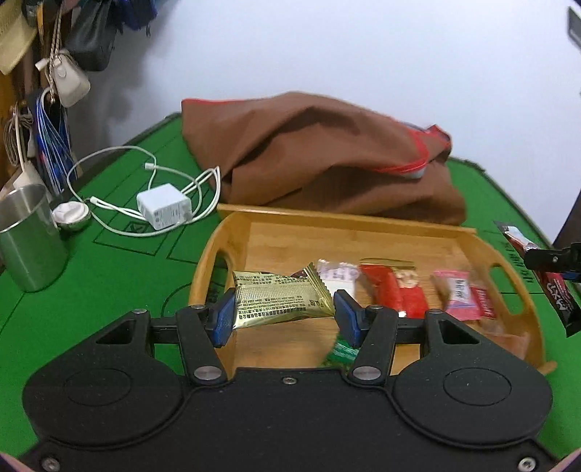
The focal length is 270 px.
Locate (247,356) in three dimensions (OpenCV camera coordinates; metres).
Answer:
(-0.033, 0.099, 0.192)

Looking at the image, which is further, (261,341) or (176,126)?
(176,126)

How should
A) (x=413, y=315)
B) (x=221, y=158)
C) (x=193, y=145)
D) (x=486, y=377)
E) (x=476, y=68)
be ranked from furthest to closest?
(x=476, y=68) > (x=193, y=145) > (x=221, y=158) > (x=413, y=315) > (x=486, y=377)

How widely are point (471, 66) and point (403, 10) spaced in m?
0.269

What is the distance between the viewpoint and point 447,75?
60.5 cm

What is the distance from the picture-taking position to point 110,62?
2.040 feet

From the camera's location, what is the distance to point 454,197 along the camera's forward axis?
33.1cm

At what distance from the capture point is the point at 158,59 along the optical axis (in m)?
0.634

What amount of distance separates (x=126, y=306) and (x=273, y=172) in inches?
8.47

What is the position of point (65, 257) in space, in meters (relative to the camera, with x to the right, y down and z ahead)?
(-0.266, 0.035, 0.239)

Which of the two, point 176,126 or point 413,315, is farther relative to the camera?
point 176,126

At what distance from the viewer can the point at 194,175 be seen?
43.2 cm

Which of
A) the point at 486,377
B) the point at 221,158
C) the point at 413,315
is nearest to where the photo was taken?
the point at 486,377

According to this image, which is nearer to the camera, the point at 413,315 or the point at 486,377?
the point at 486,377

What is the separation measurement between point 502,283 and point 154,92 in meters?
0.978

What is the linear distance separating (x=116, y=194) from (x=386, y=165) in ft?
1.288

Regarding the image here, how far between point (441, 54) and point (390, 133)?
52.0cm

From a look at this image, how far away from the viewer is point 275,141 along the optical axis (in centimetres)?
32.4

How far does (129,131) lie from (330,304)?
3.034ft

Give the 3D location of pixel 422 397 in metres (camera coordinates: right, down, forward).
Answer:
(0.030, 0.038, 0.047)

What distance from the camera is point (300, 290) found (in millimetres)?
155

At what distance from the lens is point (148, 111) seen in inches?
28.86

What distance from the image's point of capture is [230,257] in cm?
26.1
